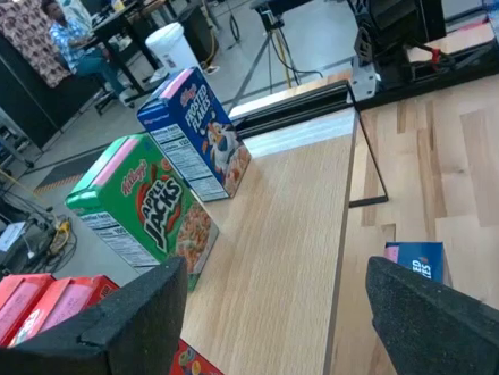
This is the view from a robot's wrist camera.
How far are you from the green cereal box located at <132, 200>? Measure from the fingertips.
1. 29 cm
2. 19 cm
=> 2
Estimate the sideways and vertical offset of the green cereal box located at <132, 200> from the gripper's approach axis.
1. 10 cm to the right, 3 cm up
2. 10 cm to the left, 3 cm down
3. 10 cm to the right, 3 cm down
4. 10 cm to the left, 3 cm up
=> 2
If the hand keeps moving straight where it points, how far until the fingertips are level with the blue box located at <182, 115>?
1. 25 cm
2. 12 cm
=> 1
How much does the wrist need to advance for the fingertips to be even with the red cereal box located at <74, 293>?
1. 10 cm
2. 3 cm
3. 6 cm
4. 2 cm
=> 3
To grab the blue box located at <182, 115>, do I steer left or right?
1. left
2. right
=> 1
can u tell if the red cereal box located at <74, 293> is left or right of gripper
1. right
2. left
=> 2
